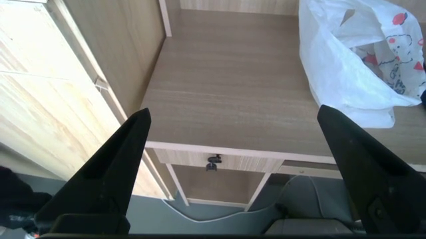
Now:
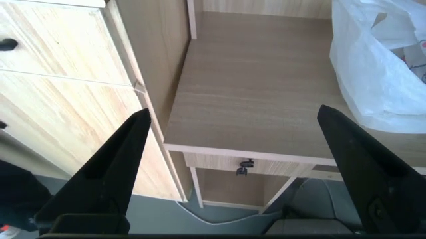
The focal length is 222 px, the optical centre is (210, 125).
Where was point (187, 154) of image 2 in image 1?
[158, 150]
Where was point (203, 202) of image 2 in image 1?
[188, 199]
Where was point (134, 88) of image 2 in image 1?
[95, 84]
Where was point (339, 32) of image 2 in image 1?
[303, 28]
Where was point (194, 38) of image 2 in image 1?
[169, 35]
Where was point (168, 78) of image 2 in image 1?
[139, 75]
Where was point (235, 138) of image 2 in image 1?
[201, 133]
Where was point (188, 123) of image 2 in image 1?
[156, 119]
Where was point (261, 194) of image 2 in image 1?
[246, 191]
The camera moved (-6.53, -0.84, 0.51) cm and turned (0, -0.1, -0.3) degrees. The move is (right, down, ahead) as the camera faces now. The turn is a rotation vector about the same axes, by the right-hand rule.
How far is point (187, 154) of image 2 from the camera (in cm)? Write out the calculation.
Match in image 1: (158, 150)
Lens distortion: small
With the camera's turn undone = (158, 150) rotated by (0, 0.1, 0.3) degrees = (158, 150)
Disparity in x = 158 - 187 = -29 px
Pixels from centre = 158 - 210 = -52 px
Depth = (focal length * move right - pixels from centre * move ahead) / disparity = (222 * (-6.53) - (-52) * 0.51) / (-29) = (-1449.66 - (-26.52)) / (-29) = -1423.14 / (-29) = 49.1 cm
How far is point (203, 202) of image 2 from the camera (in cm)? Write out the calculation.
Match in image 1: (188, 199)
Lens distortion: small
With the camera's turn undone = (188, 199) rotated by (0, 0.1, 0.3) degrees = (188, 199)
Disparity in x = 188 - 203 = -15 px
Pixels from centre = 188 - 210 = -22 px
Depth = (focal length * move right - pixels from centre * move ahead) / disparity = (222 * (-6.53) - (-22) * 0.51) / (-15) = (-1449.66 - (-11.22)) / (-15) = -1438.44 / (-15) = 95.9 cm
